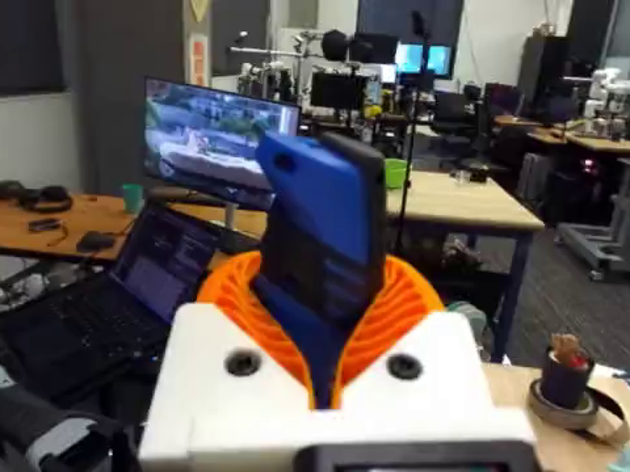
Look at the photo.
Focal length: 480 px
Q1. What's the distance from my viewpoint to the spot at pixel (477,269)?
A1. 2.45 m

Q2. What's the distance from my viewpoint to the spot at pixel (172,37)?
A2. 2.91 m

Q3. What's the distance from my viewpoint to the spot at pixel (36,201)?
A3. 1.90 m

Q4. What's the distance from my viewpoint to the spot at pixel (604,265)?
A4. 3.54 m

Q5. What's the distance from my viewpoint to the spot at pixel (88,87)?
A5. 3.06 m

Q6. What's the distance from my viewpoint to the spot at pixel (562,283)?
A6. 3.43 m

